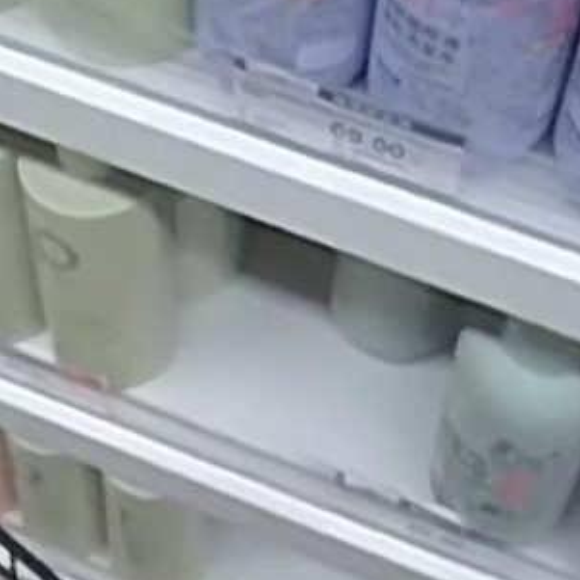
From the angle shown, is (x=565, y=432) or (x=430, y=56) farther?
(x=565, y=432)

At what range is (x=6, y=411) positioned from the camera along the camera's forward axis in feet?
2.83

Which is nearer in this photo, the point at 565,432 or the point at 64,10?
the point at 64,10

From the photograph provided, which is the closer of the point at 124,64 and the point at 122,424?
the point at 124,64

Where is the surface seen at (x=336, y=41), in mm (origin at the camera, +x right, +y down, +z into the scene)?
(19, -101, 556)

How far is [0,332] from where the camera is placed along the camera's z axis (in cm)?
84.8

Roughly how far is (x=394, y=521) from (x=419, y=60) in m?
0.34

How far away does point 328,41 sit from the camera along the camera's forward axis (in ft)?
1.82

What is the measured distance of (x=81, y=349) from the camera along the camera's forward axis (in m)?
0.81

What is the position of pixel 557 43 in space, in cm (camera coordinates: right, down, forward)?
(10.1, -9.3, 51.9)

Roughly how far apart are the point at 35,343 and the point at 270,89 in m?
0.34

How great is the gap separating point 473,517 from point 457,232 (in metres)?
0.24

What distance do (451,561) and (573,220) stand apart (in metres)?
0.31

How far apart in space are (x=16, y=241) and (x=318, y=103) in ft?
0.95

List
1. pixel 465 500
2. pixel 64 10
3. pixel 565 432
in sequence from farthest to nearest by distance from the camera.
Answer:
pixel 465 500 > pixel 565 432 > pixel 64 10

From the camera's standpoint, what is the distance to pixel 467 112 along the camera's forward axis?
0.53 metres

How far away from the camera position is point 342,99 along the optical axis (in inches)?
21.72

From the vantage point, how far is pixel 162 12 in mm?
578

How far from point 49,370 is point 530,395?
307mm

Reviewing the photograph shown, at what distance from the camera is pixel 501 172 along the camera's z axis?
556mm

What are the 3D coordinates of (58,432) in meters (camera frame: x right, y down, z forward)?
(-0.142, 0.087, 0.859)

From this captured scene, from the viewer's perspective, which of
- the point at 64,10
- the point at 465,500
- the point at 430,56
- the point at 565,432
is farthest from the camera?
the point at 465,500

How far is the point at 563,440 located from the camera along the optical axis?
0.69 metres
